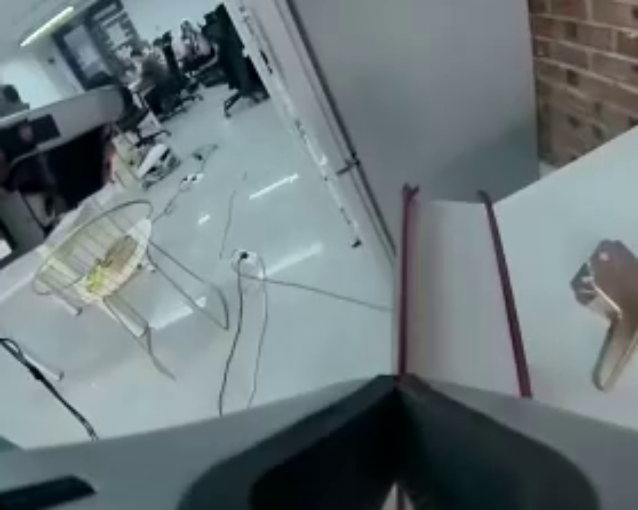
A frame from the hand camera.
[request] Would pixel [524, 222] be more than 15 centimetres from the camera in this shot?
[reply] yep
